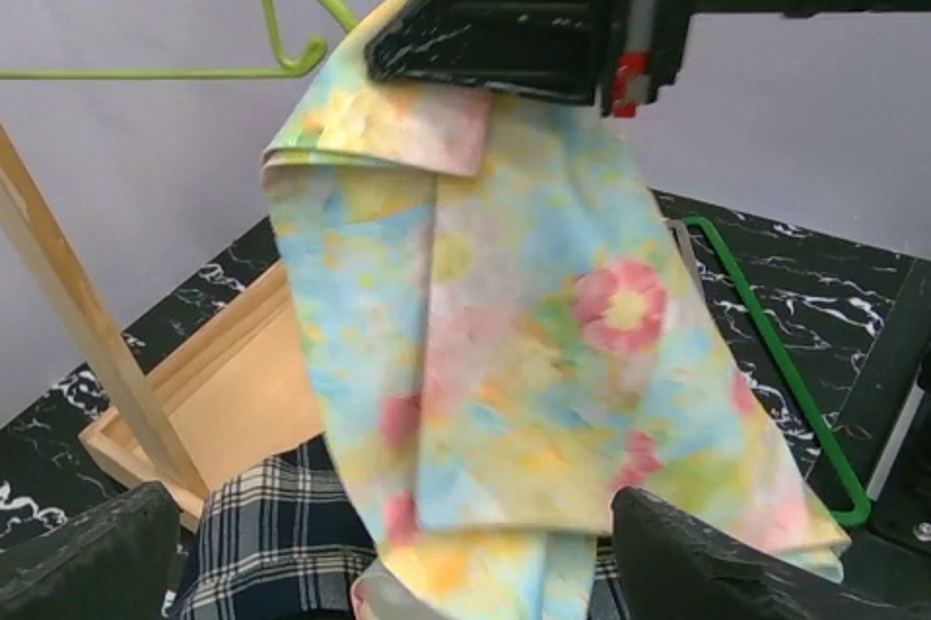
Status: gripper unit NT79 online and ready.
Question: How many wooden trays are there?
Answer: There is one wooden tray.

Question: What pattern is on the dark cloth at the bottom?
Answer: The dark cloth has a plaid pattern with light lines.

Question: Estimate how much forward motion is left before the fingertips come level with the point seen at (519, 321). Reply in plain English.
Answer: Looks like 13.9 cm.

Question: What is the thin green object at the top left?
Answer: A green clothes hanger

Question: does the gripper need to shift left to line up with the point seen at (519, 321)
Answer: nope

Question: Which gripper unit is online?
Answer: The gripper unit online is NT79.

